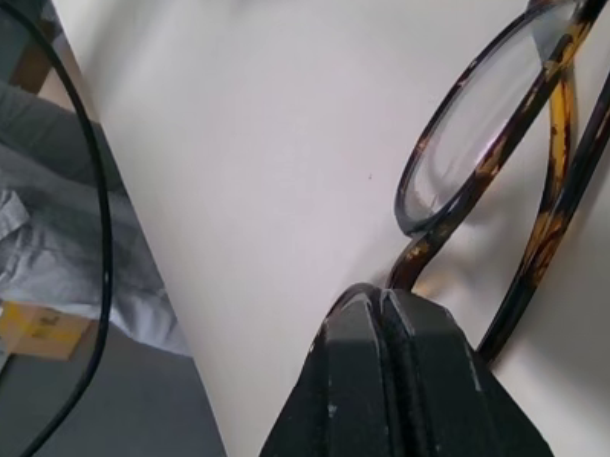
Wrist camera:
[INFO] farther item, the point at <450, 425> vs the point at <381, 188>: point at <381, 188>
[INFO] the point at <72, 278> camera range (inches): 28
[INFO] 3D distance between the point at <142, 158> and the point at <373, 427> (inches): 10
